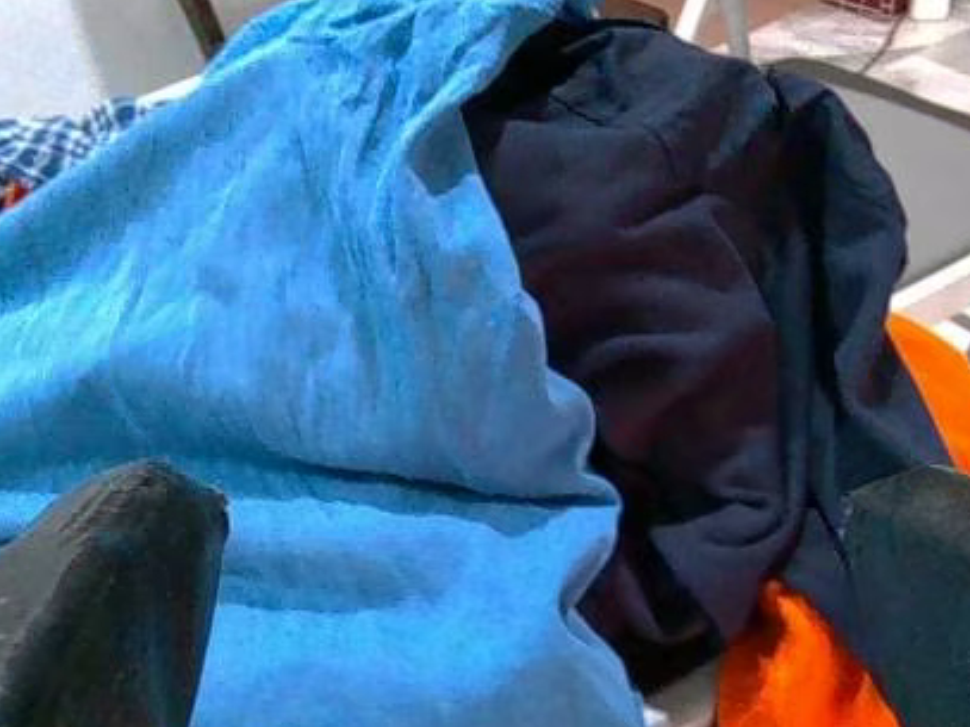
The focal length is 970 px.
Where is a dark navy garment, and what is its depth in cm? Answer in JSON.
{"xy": [697, 201], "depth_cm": 23.5}
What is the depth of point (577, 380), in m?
0.230
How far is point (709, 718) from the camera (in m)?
0.232
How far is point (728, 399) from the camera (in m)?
0.232
